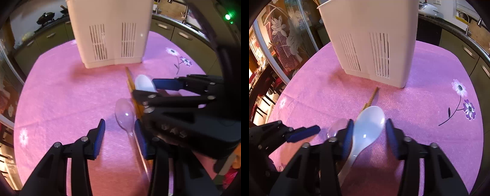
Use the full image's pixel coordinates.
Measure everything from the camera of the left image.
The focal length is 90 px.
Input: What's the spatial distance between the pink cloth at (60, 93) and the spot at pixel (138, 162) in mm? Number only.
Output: 179
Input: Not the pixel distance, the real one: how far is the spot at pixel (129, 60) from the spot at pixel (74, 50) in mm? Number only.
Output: 192
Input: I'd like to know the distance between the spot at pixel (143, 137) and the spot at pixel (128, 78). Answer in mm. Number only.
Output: 121
